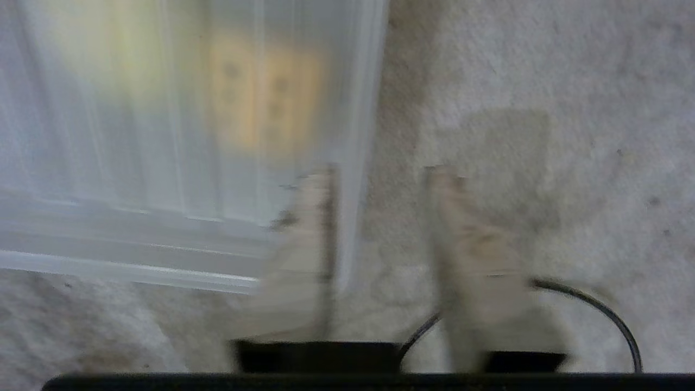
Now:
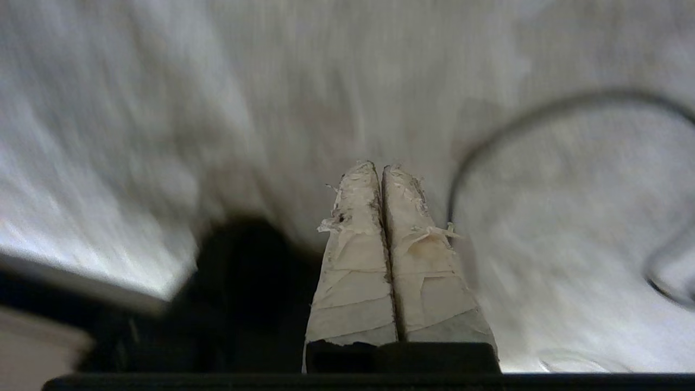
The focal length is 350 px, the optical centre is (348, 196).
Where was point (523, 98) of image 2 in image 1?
[432, 305]
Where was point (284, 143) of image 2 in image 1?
[205, 364]
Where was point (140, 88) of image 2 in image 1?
[39, 328]
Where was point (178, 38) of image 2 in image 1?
[83, 282]
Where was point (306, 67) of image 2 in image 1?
[219, 297]
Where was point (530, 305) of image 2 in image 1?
out of view
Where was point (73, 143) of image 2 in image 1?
out of view
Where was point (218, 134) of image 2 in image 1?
[131, 362]
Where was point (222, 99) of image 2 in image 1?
[134, 330]
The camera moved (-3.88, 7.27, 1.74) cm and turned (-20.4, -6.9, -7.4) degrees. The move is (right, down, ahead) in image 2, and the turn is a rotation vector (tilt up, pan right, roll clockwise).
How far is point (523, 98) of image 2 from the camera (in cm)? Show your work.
Match in image 1: (432, 305)
Lens distortion: small
With the camera's turn undone = (432, 305) rotated by (20.4, 6.9, 7.4) degrees = (466, 191)
Disparity in y = 191 − 98 = 93 px
Pixels from centre = 191 − 196 = -5 px
Depth = (focal length × move down − pixels from centre × move ahead) / disparity = (350 × 7.27 − (-5) × 1.74) / 93 = (2544.5 − (-8.7)) / 93 = 2553.2 / 93 = 27.5 cm
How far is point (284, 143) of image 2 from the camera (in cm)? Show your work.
Match in image 1: (205, 364)
Lens distortion: small
With the camera's turn undone = (205, 364) rotated by (20.4, 6.9, 7.4) degrees = (252, 210)
Disparity in y = 210 − 143 = 67 px
Pixels from centre = 210 − 196 = 14 px
Depth = (focal length × move down − pixels from centre × move ahead) / disparity = (350 × 7.27 − 14 × 1.74) / 67 = (2544.5 − 24.36) / 67 = 2520.14 / 67 = 37.6 cm
